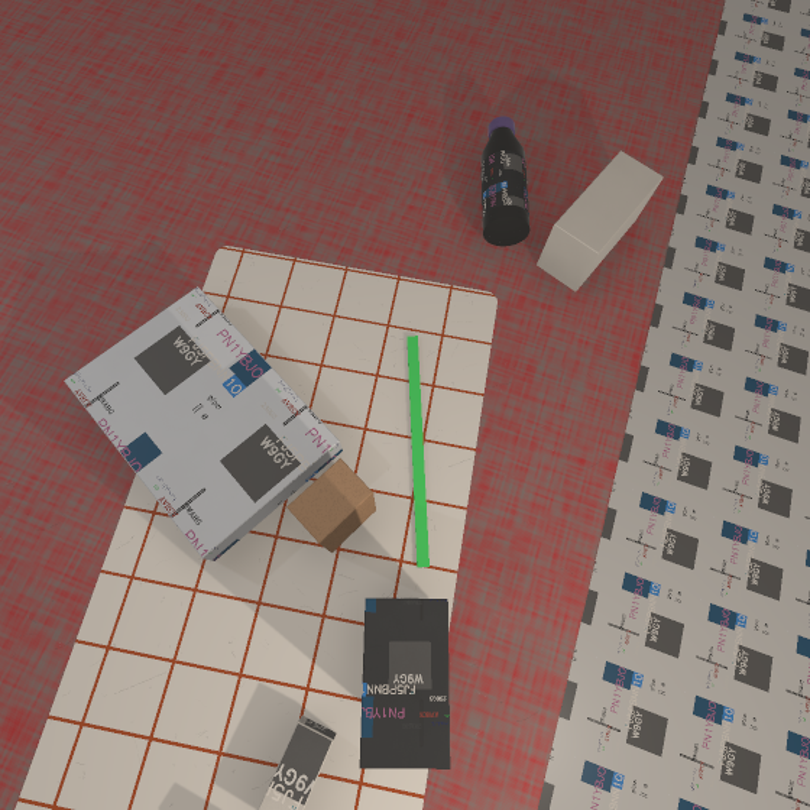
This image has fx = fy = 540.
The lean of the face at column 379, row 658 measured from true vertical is 90 degrees.
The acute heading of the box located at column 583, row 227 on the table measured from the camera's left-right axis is 50 degrees.
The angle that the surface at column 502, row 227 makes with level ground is 90 degrees.
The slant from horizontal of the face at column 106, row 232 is 0 degrees.
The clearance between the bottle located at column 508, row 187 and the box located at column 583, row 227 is 0.024 metres.
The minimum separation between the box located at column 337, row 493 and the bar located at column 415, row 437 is 0.035 metres.
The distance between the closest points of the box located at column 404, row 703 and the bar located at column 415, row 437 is 0.026 metres.
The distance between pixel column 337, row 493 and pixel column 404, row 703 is 0.154 metres.
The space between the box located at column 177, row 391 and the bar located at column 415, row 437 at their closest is 0.065 metres.
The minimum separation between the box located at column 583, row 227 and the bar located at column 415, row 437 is 0.156 metres.
